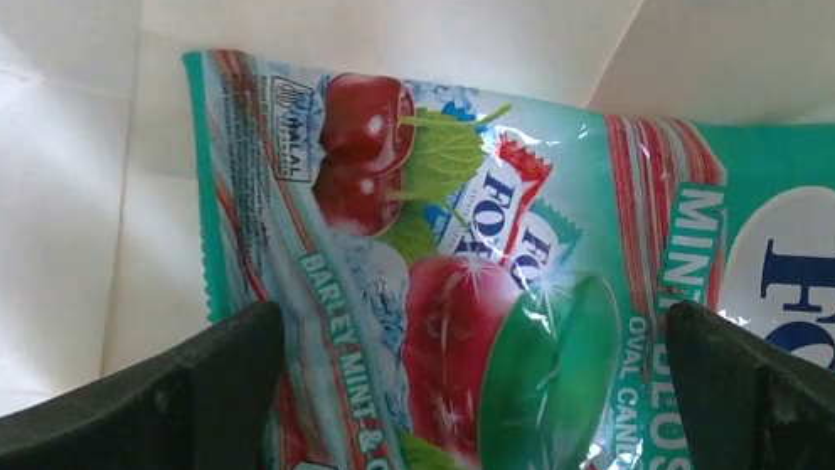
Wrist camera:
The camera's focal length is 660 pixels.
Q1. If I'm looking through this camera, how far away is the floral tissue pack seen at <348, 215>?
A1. Floral tissue pack not visible.

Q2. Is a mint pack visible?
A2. Yes.

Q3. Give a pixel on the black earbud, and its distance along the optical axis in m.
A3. Not in view.

